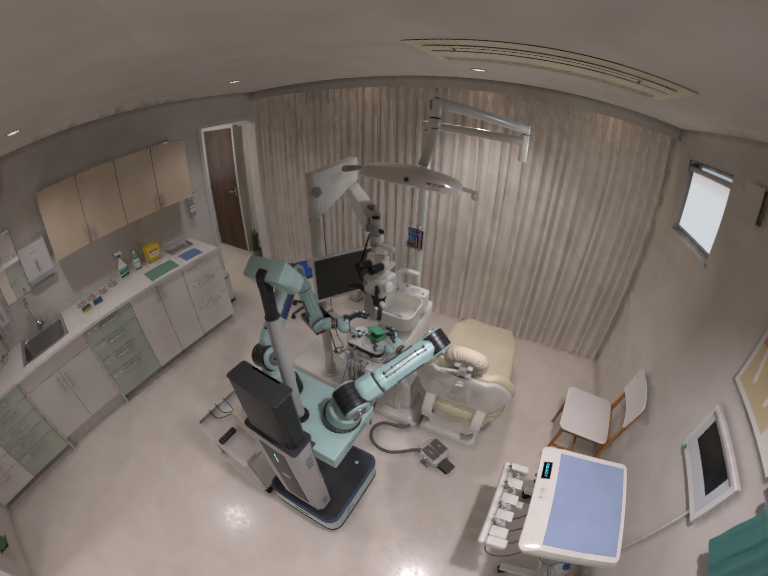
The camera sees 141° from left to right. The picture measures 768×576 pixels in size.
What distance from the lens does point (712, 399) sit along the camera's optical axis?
789mm

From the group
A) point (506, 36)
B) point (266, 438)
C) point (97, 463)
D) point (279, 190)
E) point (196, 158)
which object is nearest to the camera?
point (506, 36)

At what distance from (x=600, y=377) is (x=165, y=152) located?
15.212 feet

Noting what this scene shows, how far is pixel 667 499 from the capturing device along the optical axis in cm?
79.5

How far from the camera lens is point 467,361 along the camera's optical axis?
138.6 cm

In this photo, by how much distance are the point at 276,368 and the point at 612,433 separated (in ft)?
7.805

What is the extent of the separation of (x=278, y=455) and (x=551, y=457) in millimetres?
1230

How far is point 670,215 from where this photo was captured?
1.636 meters

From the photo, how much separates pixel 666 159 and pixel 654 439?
205.6 centimetres

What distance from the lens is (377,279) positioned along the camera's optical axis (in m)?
1.522

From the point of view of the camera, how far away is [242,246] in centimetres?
476.0

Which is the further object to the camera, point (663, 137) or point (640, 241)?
point (640, 241)

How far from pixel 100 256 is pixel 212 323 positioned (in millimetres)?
1408

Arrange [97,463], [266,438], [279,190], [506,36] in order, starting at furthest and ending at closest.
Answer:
[279,190] → [97,463] → [266,438] → [506,36]

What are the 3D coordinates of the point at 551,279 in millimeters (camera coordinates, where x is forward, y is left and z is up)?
(2647, -1570, 80)

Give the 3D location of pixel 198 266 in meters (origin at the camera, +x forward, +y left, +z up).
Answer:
(2.619, 1.767, 0.205)

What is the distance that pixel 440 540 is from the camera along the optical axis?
1485 mm

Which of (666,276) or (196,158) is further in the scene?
(196,158)

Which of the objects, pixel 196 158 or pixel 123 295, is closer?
pixel 123 295

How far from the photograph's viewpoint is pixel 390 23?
2.554 feet

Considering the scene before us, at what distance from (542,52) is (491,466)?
2446mm

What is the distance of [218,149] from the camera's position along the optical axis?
3.980 metres

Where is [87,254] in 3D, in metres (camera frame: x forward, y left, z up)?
(1.962, 2.745, 0.310)
